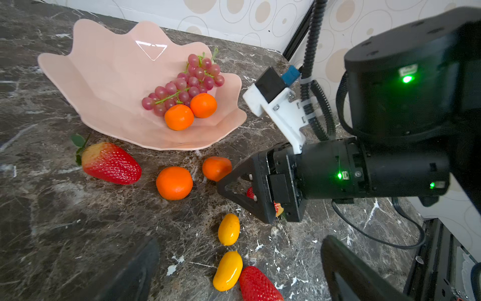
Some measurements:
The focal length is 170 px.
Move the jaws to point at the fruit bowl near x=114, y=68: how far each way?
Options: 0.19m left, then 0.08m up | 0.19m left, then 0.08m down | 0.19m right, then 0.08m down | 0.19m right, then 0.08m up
0.19m left, then 0.08m up
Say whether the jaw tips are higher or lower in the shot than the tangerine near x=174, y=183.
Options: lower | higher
lower
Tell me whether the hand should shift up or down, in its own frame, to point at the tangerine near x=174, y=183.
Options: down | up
down
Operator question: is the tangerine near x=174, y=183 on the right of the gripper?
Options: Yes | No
No
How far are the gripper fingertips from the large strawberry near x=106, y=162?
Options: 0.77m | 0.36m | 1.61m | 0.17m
0.17m
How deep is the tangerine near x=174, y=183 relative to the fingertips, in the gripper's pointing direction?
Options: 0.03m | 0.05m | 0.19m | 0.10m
0.10m
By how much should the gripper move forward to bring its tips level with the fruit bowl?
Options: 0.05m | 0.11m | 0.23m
0.23m
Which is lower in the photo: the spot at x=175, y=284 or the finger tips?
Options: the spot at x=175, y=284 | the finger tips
the spot at x=175, y=284
